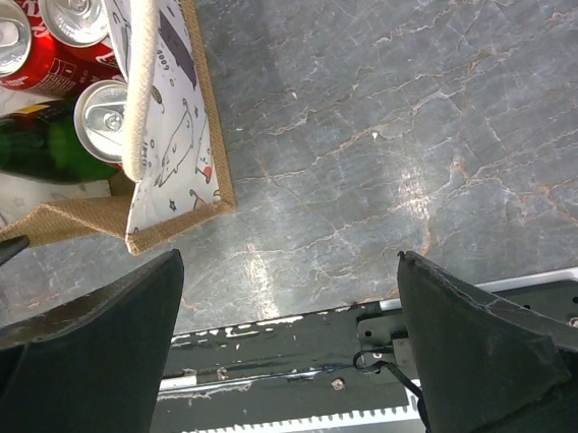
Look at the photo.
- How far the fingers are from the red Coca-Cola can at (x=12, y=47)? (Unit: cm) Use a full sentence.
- Measured from the fingertips, the red Coca-Cola can at (x=12, y=47) is 25.5 centimeters away.
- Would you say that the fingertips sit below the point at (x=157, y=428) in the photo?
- No.
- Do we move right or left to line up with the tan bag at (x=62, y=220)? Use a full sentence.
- With the gripper as reference, the tan bag at (x=62, y=220) sits to the left.
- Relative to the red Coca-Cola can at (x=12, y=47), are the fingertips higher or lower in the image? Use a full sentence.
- In the image, the fingertips appear lower than the red Coca-Cola can at (x=12, y=47).
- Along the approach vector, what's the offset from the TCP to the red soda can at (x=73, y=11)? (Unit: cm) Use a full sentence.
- Measured along the approach axis, the fingertips are short of the red soda can at (x=73, y=11) by 18.1 centimeters.
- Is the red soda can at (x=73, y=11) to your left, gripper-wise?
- yes
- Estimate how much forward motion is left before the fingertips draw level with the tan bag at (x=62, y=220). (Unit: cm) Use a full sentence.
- Looking down the gripper's axis, the fingertips are behind the tan bag at (x=62, y=220) by 8.0 centimeters.
